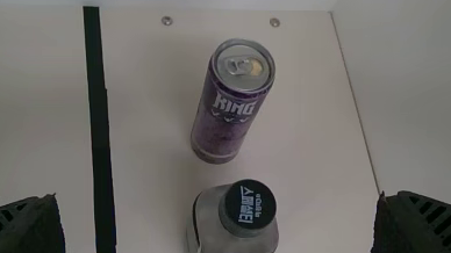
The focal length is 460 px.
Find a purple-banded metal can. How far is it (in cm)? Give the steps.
Location: (240, 79)
Endpoints: (203, 88), (256, 114)
Apparent span = √((256 − 203)² + (114 − 88)²) = 59 px
Physical span ≈ 5.3 cm
Depth = focal length × physical span / apparent span = 460 × 5.3 / 59 = 41.3 cm
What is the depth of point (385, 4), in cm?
51.2
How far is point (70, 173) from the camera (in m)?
0.468
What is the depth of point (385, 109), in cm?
52.8
